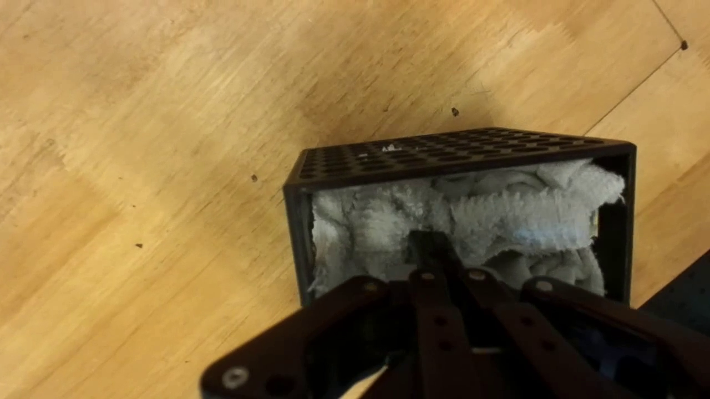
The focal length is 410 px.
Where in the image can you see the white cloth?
(521, 221)

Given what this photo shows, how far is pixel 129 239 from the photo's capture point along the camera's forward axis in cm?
28.6

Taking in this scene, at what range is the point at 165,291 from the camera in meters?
0.296

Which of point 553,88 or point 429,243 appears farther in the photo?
point 553,88

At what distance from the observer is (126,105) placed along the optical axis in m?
0.265

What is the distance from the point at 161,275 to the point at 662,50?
38.8cm

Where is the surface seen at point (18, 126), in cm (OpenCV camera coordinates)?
(-21.9, -4.9, 26.3)

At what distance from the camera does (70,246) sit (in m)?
0.283

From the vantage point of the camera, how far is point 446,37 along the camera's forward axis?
0.271 meters

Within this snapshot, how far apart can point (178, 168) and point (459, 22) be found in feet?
0.698

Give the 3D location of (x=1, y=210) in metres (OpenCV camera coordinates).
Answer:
(-0.239, 0.006, 0.274)

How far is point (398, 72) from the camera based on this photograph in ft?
0.898

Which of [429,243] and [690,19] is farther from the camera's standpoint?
[690,19]

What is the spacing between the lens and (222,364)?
0.278 ft

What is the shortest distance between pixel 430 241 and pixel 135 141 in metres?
0.218

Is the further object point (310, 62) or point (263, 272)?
point (263, 272)

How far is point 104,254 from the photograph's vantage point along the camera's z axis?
0.940 feet

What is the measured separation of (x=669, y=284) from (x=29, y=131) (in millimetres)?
490
